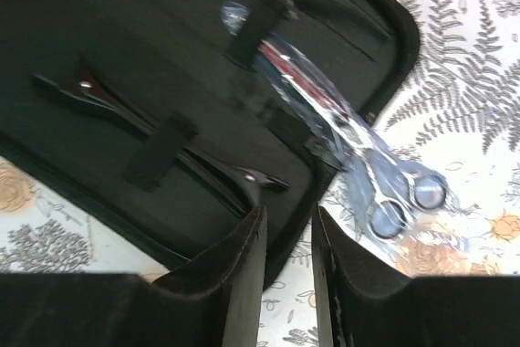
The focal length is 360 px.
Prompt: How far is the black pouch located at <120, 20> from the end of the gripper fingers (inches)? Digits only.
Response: 5.8

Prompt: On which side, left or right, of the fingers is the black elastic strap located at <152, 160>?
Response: left

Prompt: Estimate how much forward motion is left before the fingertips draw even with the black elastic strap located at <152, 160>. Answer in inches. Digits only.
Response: 2.0

